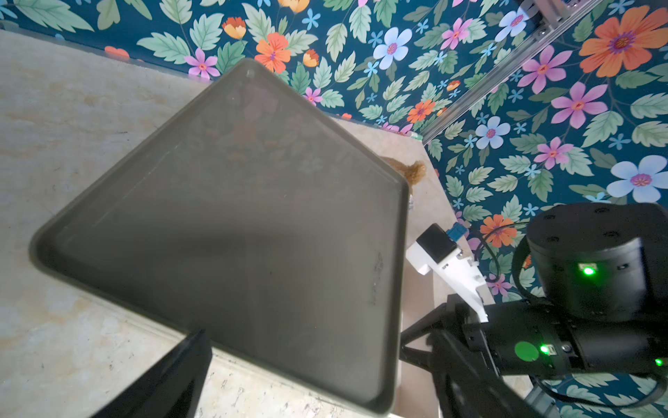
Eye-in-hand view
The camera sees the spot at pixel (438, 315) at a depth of 22.7 cm.
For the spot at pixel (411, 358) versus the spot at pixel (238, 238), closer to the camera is the spot at pixel (238, 238).
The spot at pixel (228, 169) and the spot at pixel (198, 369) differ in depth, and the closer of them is the spot at pixel (198, 369).
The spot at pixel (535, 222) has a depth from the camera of 17.5 cm.
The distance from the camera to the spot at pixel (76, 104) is 32.6 cm.
